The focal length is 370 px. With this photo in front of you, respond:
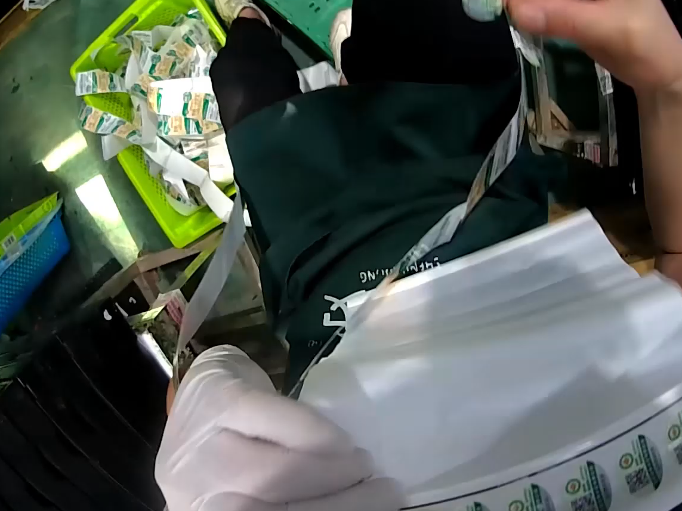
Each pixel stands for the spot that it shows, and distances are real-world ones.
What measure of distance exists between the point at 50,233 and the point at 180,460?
1270mm

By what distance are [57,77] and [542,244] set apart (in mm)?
1335

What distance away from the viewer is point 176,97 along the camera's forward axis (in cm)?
70.3

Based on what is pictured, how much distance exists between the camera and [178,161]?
2.696ft

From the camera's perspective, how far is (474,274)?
0.835 ft

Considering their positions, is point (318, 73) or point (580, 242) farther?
point (318, 73)

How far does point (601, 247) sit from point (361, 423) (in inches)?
8.17

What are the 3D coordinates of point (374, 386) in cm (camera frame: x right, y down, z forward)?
(1.6, 5.9, 15.6)

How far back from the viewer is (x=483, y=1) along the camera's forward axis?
0.438ft

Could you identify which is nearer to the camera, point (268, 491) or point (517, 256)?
point (268, 491)

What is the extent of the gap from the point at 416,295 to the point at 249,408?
0.189 meters

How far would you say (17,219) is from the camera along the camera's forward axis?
100.8 cm

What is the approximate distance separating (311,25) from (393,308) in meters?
0.812

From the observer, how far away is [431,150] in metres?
0.353

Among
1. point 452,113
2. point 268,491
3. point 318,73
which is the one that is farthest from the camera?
point 318,73

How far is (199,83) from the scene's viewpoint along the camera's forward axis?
0.708 m

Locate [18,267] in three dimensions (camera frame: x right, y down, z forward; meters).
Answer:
(-0.984, 0.049, 0.803)

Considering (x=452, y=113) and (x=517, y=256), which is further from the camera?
(x=452, y=113)

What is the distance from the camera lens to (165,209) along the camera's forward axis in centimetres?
88.7

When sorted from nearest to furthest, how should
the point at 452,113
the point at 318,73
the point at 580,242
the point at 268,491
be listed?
the point at 268,491 < the point at 580,242 < the point at 452,113 < the point at 318,73

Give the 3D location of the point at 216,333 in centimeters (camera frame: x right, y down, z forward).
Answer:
(-38.3, 24.7, 107.8)

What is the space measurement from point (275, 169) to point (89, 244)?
1.040 meters

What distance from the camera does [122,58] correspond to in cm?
75.5
